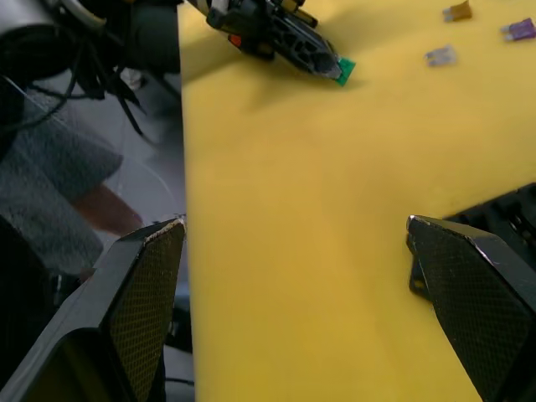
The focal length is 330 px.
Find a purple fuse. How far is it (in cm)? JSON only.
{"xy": [523, 29], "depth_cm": 23.2}
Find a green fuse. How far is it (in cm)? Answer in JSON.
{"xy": [347, 66], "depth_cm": 24.8}
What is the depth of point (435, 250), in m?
0.090
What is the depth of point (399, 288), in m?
0.160
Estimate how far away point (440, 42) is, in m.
0.252
